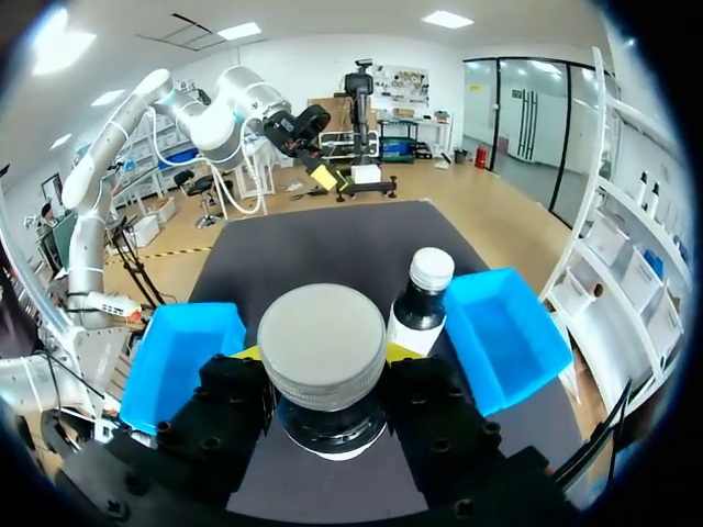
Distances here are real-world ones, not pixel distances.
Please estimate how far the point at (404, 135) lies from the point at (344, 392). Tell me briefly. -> I get 4.45 meters.
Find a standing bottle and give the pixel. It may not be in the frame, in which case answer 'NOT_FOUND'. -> (423, 290)
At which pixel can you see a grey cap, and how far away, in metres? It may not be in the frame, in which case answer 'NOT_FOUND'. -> (321, 346), 0.07 meters
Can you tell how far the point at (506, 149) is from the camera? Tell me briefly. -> Somewhere near 2.87 meters.
